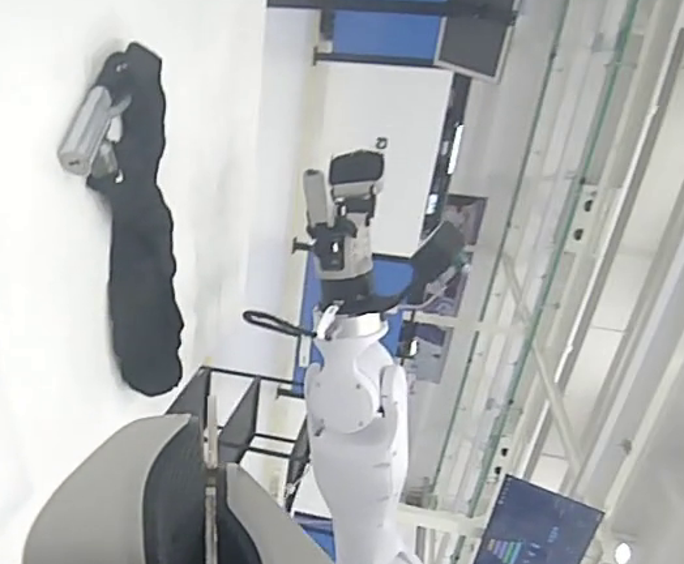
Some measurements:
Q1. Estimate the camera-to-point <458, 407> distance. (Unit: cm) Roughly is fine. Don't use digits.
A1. six hundred three centimetres

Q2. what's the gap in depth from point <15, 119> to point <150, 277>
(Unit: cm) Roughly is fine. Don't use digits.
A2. fourteen centimetres

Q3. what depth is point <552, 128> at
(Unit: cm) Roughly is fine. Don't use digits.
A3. five hundred fifty-five centimetres

